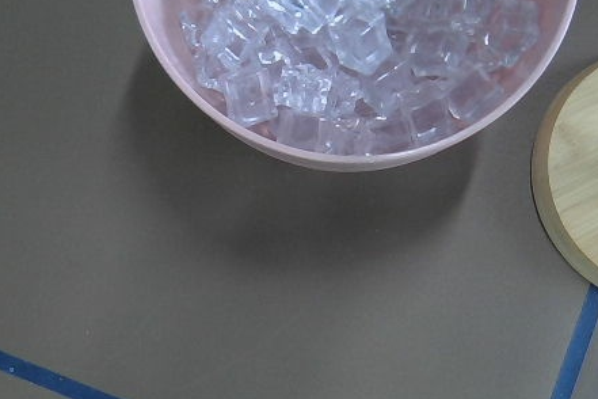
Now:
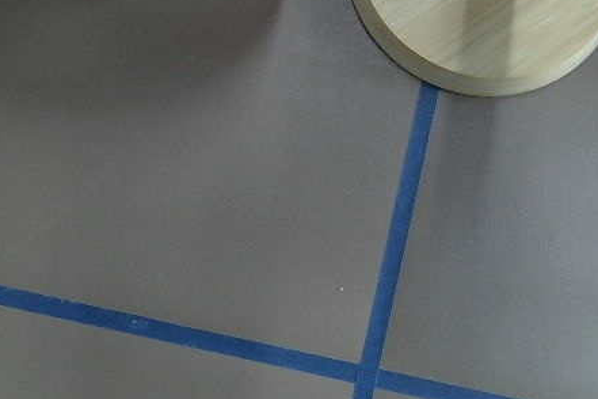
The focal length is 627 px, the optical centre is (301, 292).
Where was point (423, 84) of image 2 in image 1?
[591, 287]
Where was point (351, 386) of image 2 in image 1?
out of view
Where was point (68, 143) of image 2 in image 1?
[253, 294]
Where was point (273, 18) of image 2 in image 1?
[457, 203]
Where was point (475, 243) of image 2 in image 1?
out of view
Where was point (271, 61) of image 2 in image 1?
[451, 244]
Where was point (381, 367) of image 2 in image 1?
out of view
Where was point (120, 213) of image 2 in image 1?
[291, 367]
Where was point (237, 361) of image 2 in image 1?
out of view
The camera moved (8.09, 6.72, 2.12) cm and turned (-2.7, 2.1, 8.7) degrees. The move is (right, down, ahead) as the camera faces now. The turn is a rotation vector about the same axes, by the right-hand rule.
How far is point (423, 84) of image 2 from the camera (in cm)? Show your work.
Same point in image 1: (591, 287)
Lens distortion: small
Corrected for the turn = (591, 287) rotated by (2.7, -2.1, -8.7) degrees = (558, 216)
Shift in x = 558 - 423 = 135 px
Pixels from centre = 558 - 301 = 257 px
Depth = (focal length * move right - pixels from centre * move ahead) / shift = (627 * 8.09 - 257 * 2.12) / 135 = (5072.43 - 544.84) / 135 = 4527.59 / 135 = 33.5 cm
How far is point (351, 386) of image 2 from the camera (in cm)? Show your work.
Same point in image 1: out of view, so can't triangulate
Depth ≈ 32.1 cm
